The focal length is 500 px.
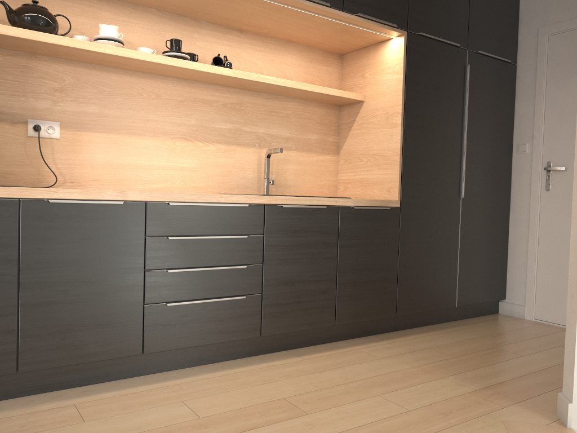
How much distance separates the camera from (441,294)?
3.41 metres

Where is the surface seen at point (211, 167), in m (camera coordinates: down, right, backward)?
(-0.30, -0.47, -3.05)

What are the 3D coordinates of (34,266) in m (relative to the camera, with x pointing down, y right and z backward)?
(0.20, -1.01, -1.99)

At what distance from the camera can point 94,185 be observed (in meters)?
2.67

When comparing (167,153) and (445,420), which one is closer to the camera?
(445,420)

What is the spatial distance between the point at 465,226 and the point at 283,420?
2185mm

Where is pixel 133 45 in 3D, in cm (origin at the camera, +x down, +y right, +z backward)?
(-94, -85, -274)

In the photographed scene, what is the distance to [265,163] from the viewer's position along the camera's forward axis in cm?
316

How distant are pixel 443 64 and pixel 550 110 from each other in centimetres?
92

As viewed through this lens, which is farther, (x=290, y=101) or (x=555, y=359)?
(x=290, y=101)

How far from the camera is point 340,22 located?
9.58 ft

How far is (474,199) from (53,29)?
2821mm

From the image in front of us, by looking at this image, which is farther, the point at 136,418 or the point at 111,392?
the point at 111,392

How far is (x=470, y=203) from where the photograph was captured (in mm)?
3541

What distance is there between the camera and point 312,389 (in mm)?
2201

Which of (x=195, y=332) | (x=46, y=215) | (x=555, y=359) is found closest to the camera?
(x=46, y=215)

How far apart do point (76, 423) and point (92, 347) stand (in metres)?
0.38

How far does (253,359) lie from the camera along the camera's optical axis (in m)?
2.59

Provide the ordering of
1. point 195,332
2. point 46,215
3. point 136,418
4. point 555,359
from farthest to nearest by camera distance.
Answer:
1. point 555,359
2. point 195,332
3. point 46,215
4. point 136,418

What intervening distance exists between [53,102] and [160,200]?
0.84 metres

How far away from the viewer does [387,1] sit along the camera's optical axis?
2998mm

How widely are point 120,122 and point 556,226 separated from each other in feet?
9.78

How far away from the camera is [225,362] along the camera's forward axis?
2.53 meters
